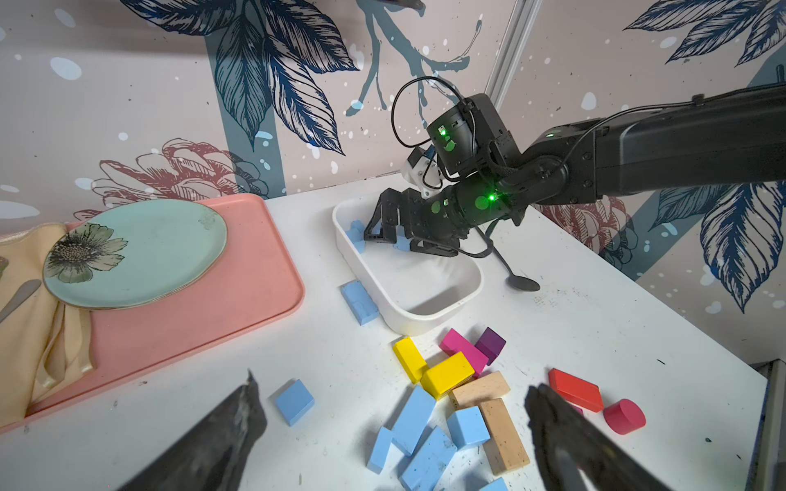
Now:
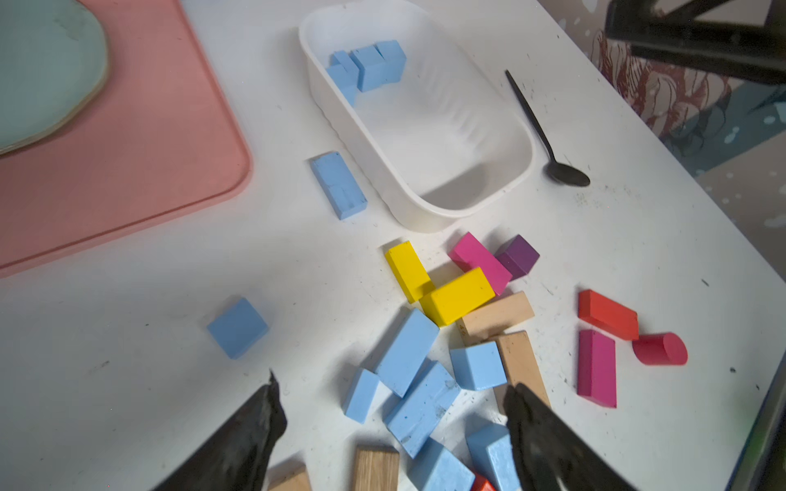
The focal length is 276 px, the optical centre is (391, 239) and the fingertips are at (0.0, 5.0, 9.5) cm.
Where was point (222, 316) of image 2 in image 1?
[284, 393]
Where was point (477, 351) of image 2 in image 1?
[464, 413]
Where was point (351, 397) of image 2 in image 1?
[372, 452]
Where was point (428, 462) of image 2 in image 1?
out of view
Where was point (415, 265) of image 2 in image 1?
[415, 354]
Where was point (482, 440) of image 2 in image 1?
out of view
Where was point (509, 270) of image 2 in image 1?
[485, 355]
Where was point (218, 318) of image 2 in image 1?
[281, 395]
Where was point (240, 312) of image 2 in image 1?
[296, 390]
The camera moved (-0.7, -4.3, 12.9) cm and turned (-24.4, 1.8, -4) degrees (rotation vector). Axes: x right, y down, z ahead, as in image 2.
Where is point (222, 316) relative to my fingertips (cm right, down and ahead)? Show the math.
In image 1: (284, 393)
Lens distortion: small
With the camera's turn undone = (284, 393) rotated by (24.4, -1.8, 4) degrees = (282, 256)
Parallax in x = 282 - 222 = 60 px
Pixels from centre = 282 - 391 = -109 px
Depth = (focal length · move right - pixels from centre · move ahead) / parallax = (276 · (-0.7) - (-109) · 12.9) / 60 = (-193.2 - (-1406.1)) / 60 = 1212.9 / 60 = 20.2 cm
Right of the camera ≈ -12.3 cm
Down from the camera ≈ 5.3 cm
From the fingertips = (right, down, depth) - fingertips = (-12.3, 5.3, 20.2) - (0.0, 5.0, 9.5) = (-12.3, 0.3, 10.7) cm
Is that point where the fingertips would close? no
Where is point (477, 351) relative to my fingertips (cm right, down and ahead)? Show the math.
In image 1: (464, 413)
Lens distortion: small, but non-square pixels can throw off triangulation
Estimated depth ≈ 22.2 cm
Right of the camera ≈ 6.9 cm
Down from the camera ≈ 8.4 cm
From the fingertips = (right, down, depth) - fingertips = (6.9, 8.4, 22.2) - (0.0, 5.0, 9.5) = (6.9, 3.4, 12.7) cm
Is that point where the fingertips would close? no
